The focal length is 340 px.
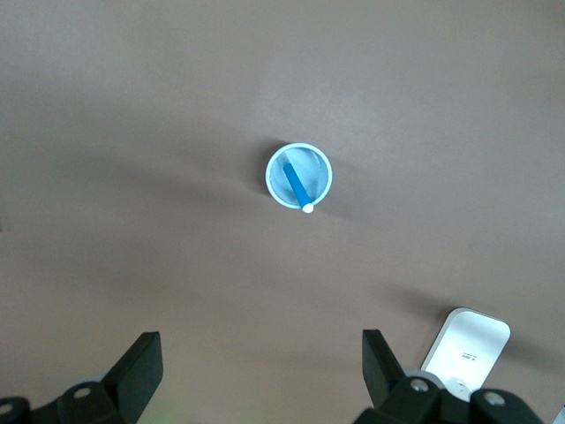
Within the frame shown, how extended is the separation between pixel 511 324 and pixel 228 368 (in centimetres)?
54.0

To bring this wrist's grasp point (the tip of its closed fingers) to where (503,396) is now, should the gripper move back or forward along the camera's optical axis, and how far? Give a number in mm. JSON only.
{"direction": "back", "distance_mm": 70}

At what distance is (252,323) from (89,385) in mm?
536

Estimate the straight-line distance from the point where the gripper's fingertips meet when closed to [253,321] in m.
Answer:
0.482

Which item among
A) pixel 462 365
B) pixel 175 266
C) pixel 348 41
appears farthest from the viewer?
pixel 462 365

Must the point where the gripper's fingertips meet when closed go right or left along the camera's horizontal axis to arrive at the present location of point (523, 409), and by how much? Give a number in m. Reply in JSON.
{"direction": "right", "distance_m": 0.076}

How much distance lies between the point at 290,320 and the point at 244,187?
25.7 centimetres

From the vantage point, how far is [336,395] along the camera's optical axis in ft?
2.183

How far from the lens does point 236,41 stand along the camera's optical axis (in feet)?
1.672

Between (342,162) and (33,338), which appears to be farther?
(33,338)

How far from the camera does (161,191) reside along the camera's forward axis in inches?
22.11

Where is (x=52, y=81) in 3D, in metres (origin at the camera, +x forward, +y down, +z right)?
(0.518, -0.201, -0.355)

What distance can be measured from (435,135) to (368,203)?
0.152m

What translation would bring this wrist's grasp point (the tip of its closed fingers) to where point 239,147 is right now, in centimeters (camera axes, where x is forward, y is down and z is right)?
(38.4, -16.4, -6.1)

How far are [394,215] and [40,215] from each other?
1.956 feet

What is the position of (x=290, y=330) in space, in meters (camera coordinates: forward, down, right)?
(0.630, 0.217, 0.011)

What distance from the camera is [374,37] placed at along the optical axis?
0.513 m

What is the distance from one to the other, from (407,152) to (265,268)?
1.013 ft

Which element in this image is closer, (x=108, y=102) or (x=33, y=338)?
(x=108, y=102)

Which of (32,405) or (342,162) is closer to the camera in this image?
(342,162)

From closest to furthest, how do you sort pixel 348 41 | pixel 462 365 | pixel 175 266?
pixel 348 41
pixel 175 266
pixel 462 365

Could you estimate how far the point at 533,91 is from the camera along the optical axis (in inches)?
21.09

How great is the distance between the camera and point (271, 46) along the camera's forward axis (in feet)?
1.682

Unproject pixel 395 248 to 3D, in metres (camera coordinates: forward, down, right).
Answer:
(0.595, 0.061, 0.192)

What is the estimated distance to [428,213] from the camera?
1.904ft

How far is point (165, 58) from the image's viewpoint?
51.4 cm

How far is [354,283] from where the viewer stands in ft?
1.999
